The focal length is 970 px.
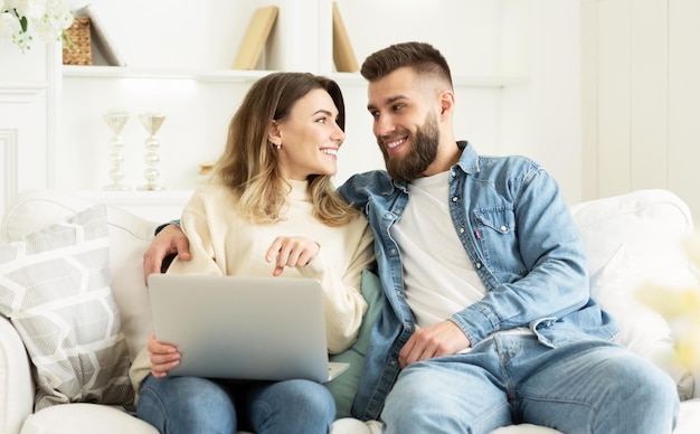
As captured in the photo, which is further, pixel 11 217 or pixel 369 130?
pixel 369 130

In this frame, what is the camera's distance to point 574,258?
2.30 meters

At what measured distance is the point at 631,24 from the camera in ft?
12.7

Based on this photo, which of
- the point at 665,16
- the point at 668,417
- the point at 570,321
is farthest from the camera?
the point at 665,16

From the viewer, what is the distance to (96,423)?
2.03 m

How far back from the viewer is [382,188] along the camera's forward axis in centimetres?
255

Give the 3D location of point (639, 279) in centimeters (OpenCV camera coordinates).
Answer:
(72, 15, 241)

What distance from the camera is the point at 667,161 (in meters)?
3.71

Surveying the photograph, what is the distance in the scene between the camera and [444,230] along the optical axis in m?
2.41

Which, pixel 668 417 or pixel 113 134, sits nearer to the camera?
pixel 668 417

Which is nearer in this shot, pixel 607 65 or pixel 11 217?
pixel 11 217

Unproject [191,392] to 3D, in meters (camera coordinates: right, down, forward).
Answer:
(-0.33, 0.36, 2.00)

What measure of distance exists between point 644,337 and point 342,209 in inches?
31.6

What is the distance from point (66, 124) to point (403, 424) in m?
2.59

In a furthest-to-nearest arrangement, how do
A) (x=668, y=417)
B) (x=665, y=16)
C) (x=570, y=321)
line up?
1. (x=665, y=16)
2. (x=570, y=321)
3. (x=668, y=417)

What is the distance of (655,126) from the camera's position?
12.3 feet

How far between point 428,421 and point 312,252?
457 millimetres

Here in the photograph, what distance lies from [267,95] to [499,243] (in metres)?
0.72

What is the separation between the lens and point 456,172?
2477 millimetres

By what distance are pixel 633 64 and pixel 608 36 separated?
231 millimetres

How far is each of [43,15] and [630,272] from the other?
90.1 inches

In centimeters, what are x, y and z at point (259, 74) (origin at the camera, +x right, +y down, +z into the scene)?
(-37, -58, 398)

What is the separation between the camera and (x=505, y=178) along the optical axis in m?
2.42
